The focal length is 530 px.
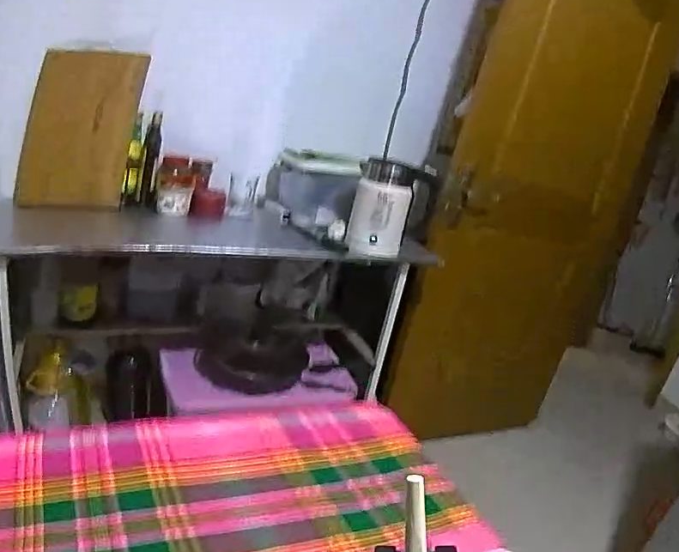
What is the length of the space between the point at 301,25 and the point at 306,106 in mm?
265

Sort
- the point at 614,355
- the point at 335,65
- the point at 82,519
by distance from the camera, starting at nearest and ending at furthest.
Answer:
the point at 82,519
the point at 335,65
the point at 614,355

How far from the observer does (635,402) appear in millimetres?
2657

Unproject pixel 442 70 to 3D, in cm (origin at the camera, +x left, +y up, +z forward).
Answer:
(-32.2, 73.3, 172.8)

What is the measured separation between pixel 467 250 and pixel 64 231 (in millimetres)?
1121

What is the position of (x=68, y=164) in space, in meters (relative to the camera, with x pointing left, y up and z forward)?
(0.748, 0.354, 1.317)

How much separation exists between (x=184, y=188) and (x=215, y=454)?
104.5cm

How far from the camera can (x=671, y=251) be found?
3.439m

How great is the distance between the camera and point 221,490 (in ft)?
1.577

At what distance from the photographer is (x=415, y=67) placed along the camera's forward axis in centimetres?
168.7

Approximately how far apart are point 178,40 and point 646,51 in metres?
1.516

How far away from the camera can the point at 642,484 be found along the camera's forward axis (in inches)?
72.04

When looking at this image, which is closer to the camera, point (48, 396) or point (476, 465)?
point (48, 396)

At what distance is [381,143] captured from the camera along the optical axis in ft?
5.753

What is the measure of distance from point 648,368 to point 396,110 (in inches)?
109.17

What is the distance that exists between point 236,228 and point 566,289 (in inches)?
48.81

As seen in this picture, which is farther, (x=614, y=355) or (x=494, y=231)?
(x=614, y=355)

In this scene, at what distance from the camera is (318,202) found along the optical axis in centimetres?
149.5

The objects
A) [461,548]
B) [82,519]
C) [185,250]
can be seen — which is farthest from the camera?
[185,250]

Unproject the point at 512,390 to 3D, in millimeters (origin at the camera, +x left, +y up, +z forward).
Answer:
(-683, -437, 1967)

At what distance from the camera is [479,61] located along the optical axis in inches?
62.29

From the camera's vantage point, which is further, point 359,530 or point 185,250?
point 185,250

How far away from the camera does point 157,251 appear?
1125 mm
